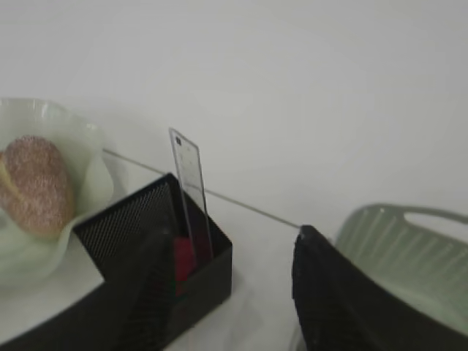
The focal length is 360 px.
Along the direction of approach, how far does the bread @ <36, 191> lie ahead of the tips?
It's 16.6 cm.
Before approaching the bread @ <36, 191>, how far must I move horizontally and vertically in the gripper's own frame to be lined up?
The in-plane displacement from the gripper axis to the bread @ <36, 191> amounts to 15.8 cm to the left and 7.3 cm down.
